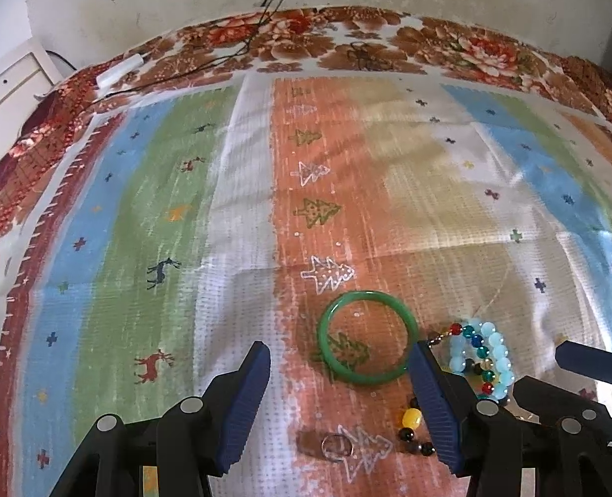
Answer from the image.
Give the range difference of point (334, 253) relative to point (191, 334). Use mm. Return JSON.
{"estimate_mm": 45}
Give the range difference of point (518, 206) relative to point (513, 329). Use mm. Return JSON.
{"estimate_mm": 81}
How far does point (484, 309) lie from the point of view of this shot (mm)? Return JSON.
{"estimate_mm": 211}
How far away from the viewer does point (136, 308) sit (mm)? Return JSON.
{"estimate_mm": 227}
Work out how far point (545, 279) is from the camera's viewpoint. Use mm. Return JSON.
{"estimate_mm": 220}
